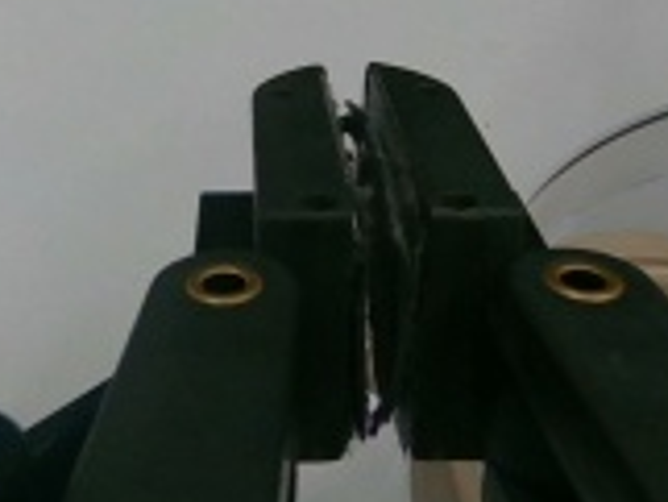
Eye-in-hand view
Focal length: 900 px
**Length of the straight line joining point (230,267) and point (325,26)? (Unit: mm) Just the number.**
262

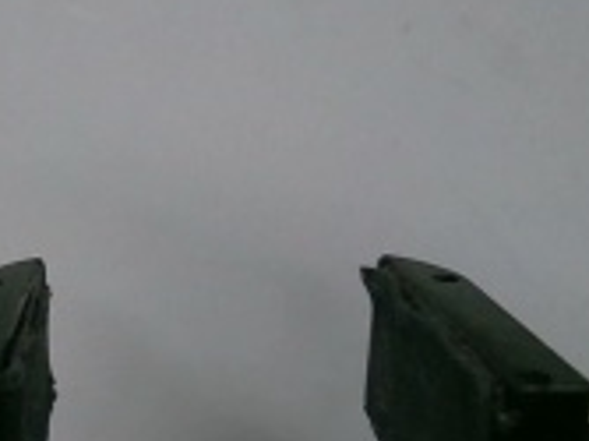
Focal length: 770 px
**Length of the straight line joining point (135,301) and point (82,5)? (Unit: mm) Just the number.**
85

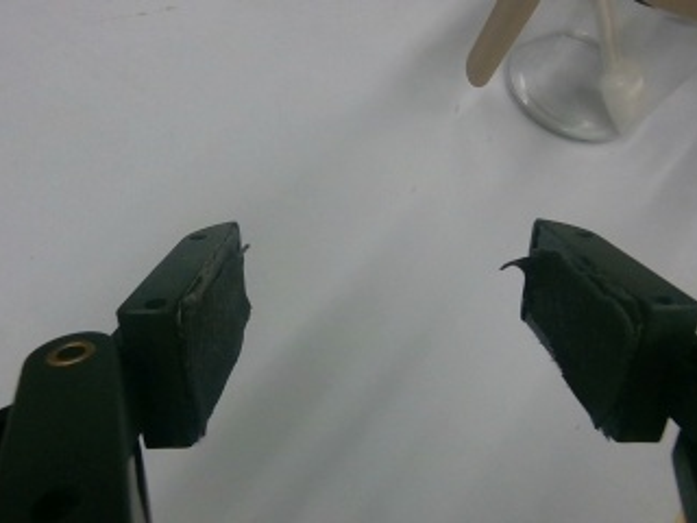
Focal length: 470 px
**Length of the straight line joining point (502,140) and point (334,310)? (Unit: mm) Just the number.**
123

